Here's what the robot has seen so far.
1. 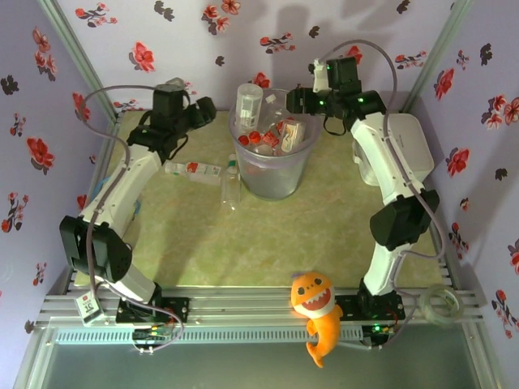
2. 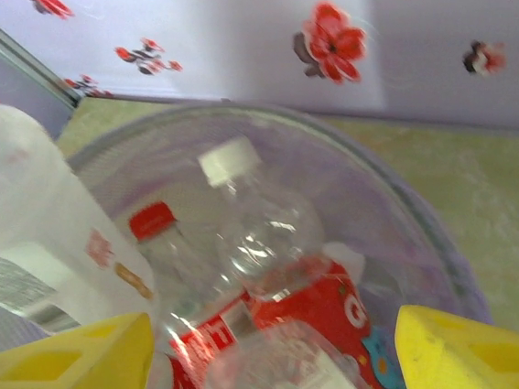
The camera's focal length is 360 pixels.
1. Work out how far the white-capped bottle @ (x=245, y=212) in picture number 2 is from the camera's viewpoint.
From the look of it, the white-capped bottle @ (x=245, y=212) in picture number 2 is 7.5 in from the camera.
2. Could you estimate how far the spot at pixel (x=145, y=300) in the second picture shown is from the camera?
The camera is separated from the spot at pixel (x=145, y=300) in the second picture shown by 8.8 in.
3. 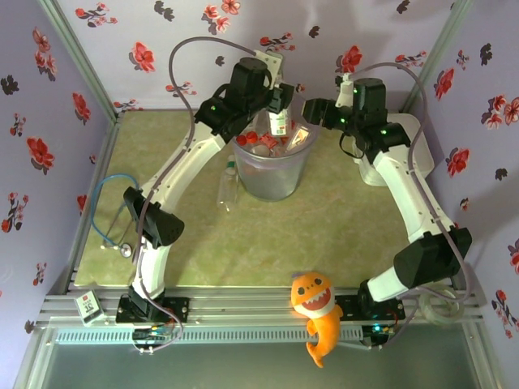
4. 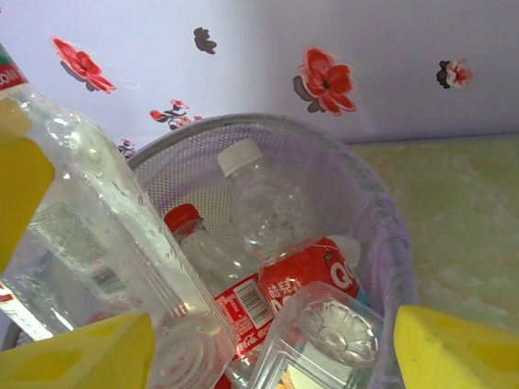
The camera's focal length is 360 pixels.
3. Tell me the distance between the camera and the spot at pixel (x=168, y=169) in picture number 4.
The distance from the camera to the spot at pixel (x=168, y=169) in picture number 4 is 11.4 in.
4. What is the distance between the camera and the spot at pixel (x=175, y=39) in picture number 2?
Looking through the camera, the spot at pixel (x=175, y=39) in picture number 2 is about 19.2 in away.
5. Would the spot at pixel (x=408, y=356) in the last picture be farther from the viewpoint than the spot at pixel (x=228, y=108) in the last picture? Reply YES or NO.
NO
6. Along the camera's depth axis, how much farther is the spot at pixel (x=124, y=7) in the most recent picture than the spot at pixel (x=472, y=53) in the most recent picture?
The spot at pixel (x=124, y=7) in the most recent picture is more remote from the camera than the spot at pixel (x=472, y=53) in the most recent picture by 3.6 in.
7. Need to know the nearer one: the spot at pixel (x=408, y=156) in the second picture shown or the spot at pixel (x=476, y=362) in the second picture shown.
In the depth comparison of the spot at pixel (x=408, y=156) in the second picture shown and the spot at pixel (x=476, y=362) in the second picture shown, the closer one is the spot at pixel (x=476, y=362) in the second picture shown.
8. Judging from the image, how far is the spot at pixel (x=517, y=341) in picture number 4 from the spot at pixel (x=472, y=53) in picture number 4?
Measured in 3D, the distance from the spot at pixel (x=517, y=341) in picture number 4 to the spot at pixel (x=472, y=53) in picture number 4 is 15.9 in.
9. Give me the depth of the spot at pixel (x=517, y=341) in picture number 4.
The spot at pixel (x=517, y=341) in picture number 4 lies at roughly 2.7 in from the camera.
